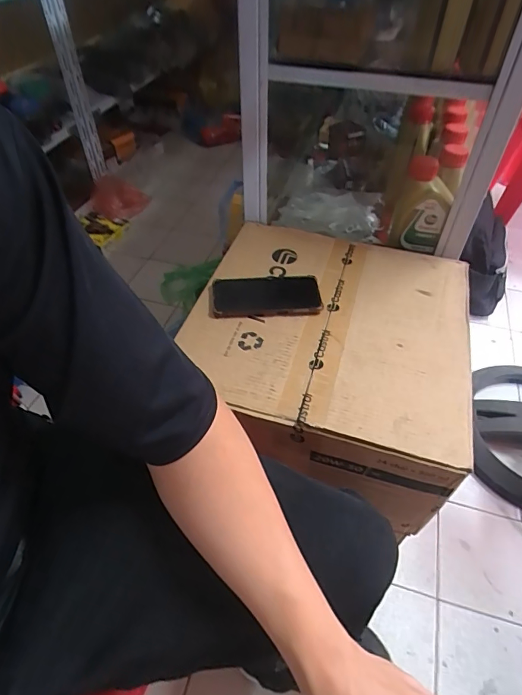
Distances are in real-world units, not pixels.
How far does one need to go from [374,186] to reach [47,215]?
0.880 m

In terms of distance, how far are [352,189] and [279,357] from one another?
1.850 feet

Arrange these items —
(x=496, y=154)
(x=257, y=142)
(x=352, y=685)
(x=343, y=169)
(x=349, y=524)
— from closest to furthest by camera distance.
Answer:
(x=352, y=685), (x=349, y=524), (x=496, y=154), (x=257, y=142), (x=343, y=169)

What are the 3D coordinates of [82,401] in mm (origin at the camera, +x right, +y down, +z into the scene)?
(-123, 37, 289)

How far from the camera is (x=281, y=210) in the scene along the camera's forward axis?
3.070 feet

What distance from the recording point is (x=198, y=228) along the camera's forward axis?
154.5 cm

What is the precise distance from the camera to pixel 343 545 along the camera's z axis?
1.226ft

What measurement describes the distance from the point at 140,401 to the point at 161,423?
24 mm

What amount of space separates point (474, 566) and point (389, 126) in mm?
1196

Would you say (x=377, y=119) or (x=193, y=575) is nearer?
(x=193, y=575)

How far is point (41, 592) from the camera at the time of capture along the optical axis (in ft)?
1.102

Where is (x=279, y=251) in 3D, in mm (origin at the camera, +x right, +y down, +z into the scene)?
(33, -169, 741)

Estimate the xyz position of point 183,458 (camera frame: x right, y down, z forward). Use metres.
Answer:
(-0.058, 0.083, 0.313)

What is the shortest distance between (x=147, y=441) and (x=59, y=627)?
0.551ft

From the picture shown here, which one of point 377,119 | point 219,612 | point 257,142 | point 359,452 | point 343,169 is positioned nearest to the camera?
point 219,612

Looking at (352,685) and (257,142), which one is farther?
(257,142)

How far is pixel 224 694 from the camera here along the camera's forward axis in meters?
0.698

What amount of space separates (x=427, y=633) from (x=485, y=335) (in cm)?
86.6

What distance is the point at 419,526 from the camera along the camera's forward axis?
2.003 feet

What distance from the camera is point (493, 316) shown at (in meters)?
1.378

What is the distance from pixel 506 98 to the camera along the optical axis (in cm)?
54.9

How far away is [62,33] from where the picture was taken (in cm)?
147.1

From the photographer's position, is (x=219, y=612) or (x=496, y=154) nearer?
(x=219, y=612)
